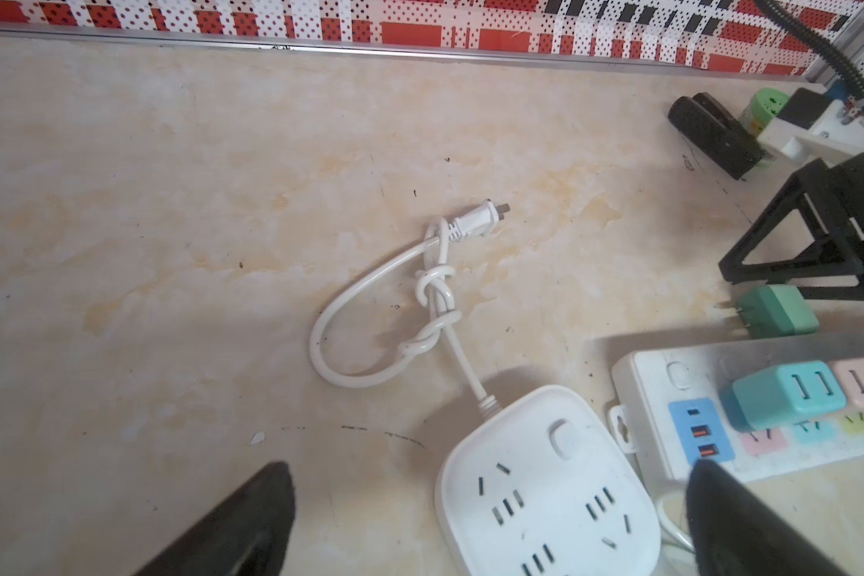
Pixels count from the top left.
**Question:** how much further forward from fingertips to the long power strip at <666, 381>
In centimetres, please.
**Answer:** 13.2cm.

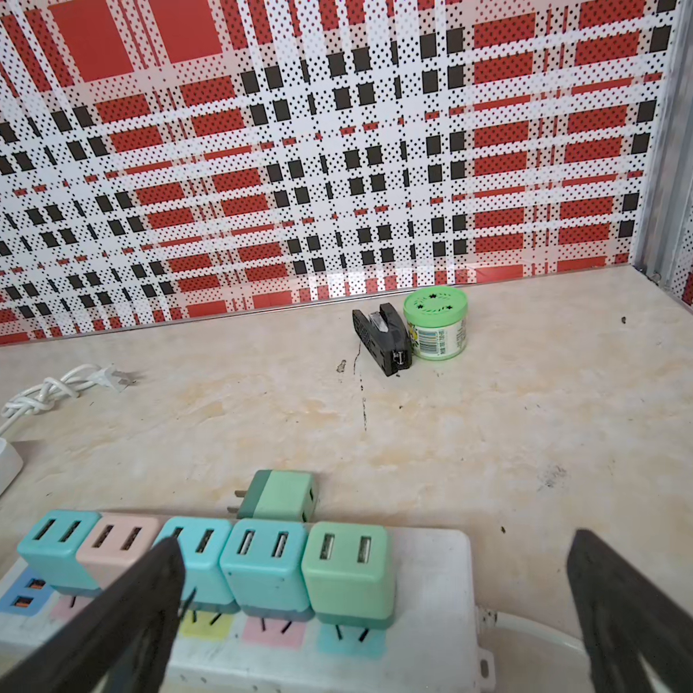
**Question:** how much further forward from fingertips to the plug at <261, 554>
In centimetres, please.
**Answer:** 6.2cm.

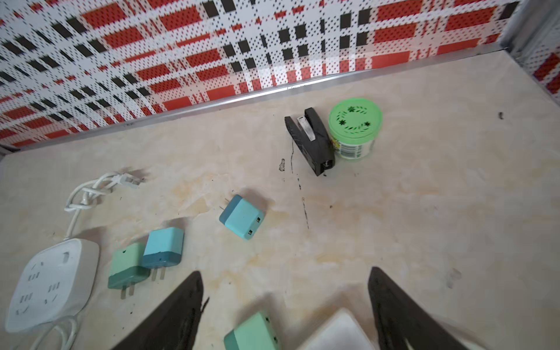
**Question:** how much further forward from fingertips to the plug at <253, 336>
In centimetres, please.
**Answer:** 4.2cm.

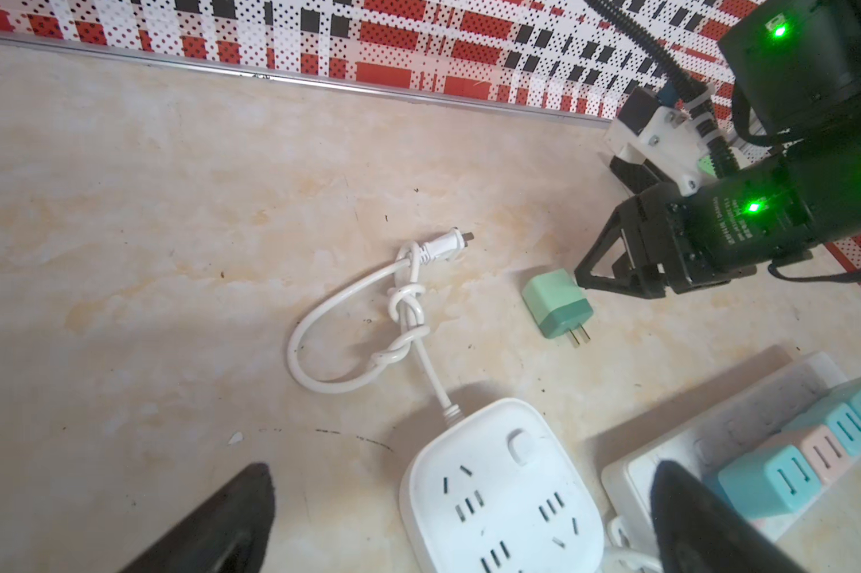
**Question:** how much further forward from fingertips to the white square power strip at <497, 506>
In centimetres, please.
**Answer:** 7.1cm.

